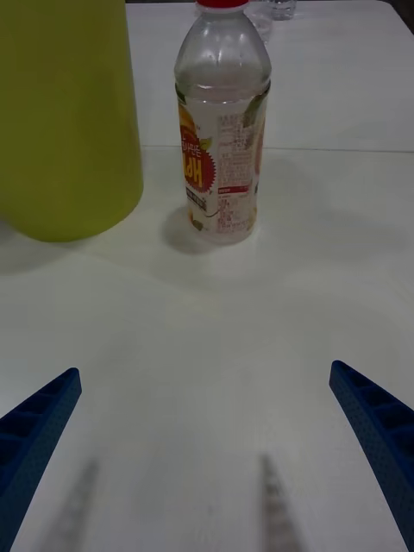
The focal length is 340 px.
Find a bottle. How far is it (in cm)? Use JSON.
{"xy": [222, 129], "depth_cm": 23.5}
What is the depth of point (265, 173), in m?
0.40
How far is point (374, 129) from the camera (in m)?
0.45
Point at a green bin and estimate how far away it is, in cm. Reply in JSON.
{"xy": [69, 120], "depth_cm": 25.0}
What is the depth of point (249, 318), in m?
0.28
